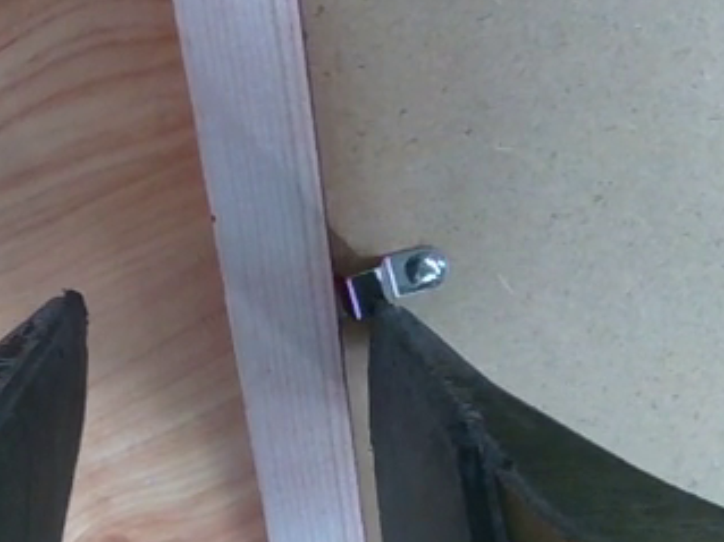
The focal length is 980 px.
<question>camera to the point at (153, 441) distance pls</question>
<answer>About 17.5 centimetres.</answer>
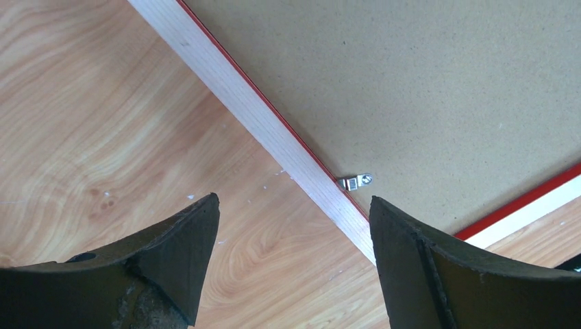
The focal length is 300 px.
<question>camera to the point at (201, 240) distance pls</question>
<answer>About 12.1 centimetres.</answer>
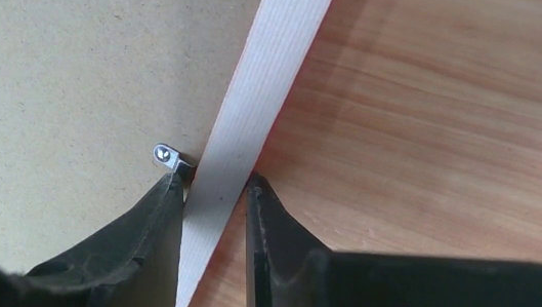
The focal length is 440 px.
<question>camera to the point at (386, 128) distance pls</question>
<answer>About 13.5 centimetres.</answer>
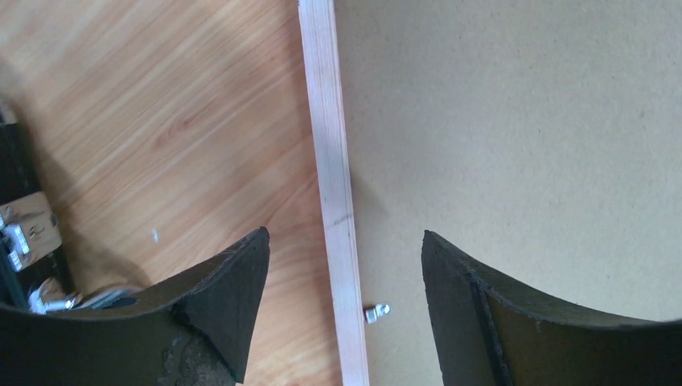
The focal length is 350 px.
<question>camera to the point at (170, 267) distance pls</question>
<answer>About 19.1 centimetres.</answer>
